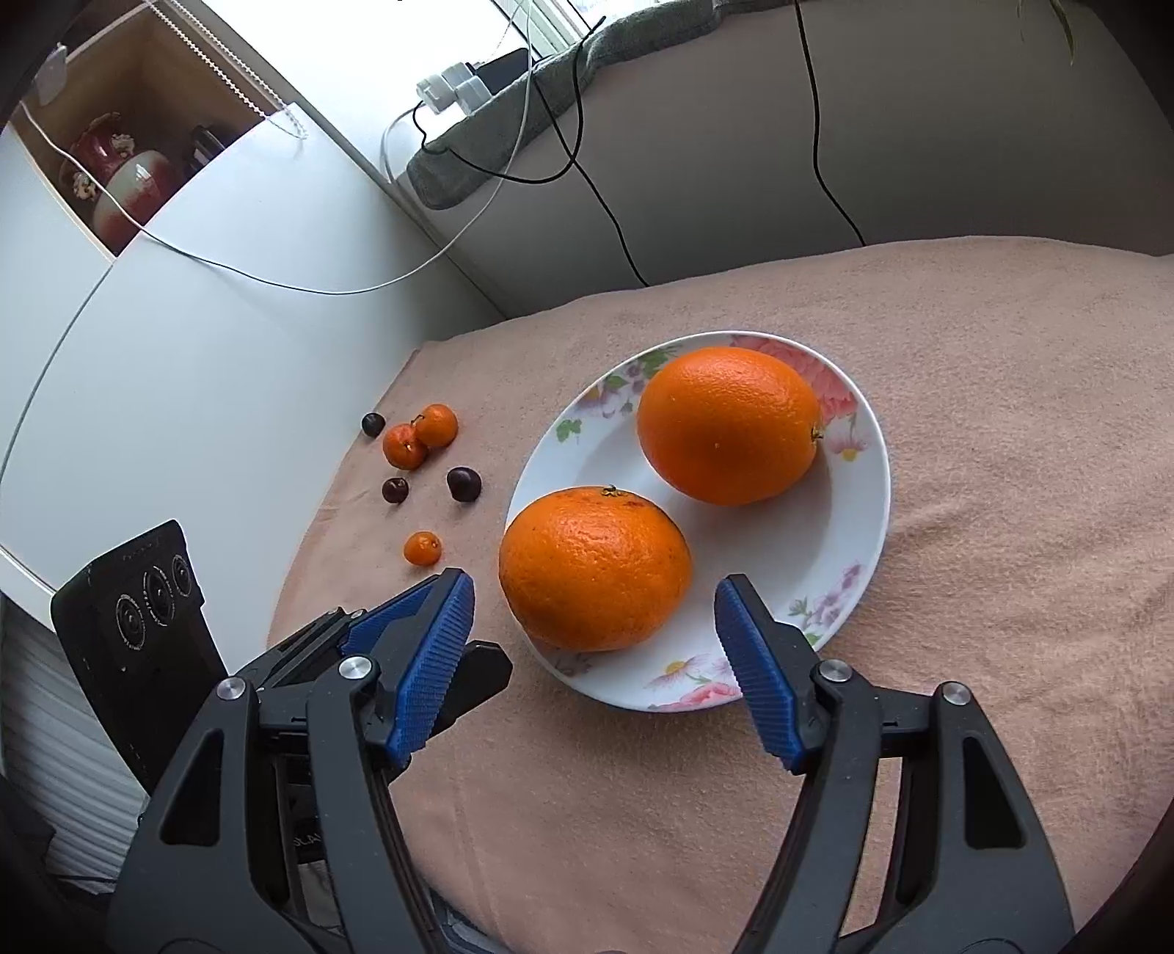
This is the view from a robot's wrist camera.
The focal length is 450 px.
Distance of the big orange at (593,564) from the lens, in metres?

0.144

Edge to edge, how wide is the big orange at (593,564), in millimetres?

70

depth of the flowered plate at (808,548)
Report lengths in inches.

6.1

